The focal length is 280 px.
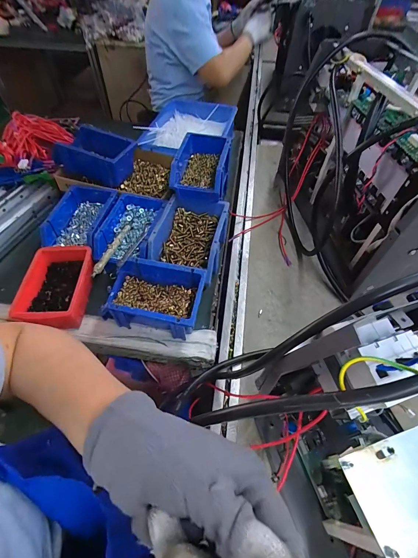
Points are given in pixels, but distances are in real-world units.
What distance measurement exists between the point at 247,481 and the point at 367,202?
1.679 feet

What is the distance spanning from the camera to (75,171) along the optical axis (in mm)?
674

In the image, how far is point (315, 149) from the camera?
659mm

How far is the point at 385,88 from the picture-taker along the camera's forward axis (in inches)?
18.35

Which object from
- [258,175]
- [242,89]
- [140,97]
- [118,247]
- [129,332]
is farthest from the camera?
[242,89]

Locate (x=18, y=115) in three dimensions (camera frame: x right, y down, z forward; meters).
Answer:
(-0.481, -0.412, 0.711)

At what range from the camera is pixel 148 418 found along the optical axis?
0.183 m

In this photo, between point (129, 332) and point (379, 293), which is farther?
point (129, 332)

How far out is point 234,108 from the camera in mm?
842

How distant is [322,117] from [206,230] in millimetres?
383

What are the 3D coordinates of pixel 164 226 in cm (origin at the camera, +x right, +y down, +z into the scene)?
(-8.7, -10.3, 54.8)

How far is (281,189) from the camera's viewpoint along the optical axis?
75.2 centimetres

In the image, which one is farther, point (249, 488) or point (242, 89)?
point (242, 89)

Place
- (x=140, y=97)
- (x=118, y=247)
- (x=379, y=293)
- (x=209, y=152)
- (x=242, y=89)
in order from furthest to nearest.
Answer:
(x=242, y=89) → (x=140, y=97) → (x=209, y=152) → (x=118, y=247) → (x=379, y=293)

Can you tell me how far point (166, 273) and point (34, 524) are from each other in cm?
33.5

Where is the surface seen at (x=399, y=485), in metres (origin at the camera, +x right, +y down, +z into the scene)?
(0.132, 0.143, 0.195)

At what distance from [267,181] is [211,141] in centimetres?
22.1

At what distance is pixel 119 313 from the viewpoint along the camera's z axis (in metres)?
0.426

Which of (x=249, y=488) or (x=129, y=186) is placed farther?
(x=129, y=186)

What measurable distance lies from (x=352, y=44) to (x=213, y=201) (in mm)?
405

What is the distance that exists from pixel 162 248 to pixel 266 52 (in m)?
1.172

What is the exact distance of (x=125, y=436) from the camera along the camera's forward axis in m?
0.177

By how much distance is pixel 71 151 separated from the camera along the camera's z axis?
0.607m
